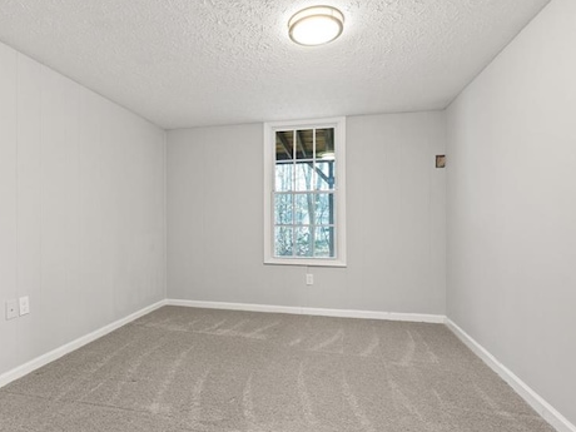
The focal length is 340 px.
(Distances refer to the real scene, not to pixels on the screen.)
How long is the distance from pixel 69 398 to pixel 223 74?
2.66 meters

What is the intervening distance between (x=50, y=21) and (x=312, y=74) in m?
1.95

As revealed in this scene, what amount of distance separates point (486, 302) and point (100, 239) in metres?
3.51

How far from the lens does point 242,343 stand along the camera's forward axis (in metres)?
3.13

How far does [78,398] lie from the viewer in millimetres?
2014

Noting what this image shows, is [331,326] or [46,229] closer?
[46,229]

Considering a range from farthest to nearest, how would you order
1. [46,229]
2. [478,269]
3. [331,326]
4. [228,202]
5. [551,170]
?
[228,202], [331,326], [478,269], [46,229], [551,170]

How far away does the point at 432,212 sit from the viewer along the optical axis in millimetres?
4077

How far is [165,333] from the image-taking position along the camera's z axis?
3308 millimetres

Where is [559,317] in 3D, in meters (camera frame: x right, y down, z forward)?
(1.44, 0.55, 2.01)

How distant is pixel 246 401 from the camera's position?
211 centimetres

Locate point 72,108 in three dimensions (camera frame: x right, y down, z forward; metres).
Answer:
(-1.93, -0.96, 2.84)

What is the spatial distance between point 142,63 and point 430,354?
133 inches

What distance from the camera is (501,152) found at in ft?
8.70

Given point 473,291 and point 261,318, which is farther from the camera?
point 261,318

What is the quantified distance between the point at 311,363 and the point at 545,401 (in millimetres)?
1437

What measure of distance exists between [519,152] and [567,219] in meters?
0.65

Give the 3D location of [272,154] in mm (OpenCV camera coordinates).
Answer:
(-231, -793, 4435)

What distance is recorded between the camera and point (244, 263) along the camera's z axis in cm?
438

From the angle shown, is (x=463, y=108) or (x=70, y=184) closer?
(x=70, y=184)

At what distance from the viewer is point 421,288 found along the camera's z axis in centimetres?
409

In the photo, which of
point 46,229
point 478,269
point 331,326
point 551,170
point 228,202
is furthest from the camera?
point 228,202

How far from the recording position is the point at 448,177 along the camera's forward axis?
3935mm
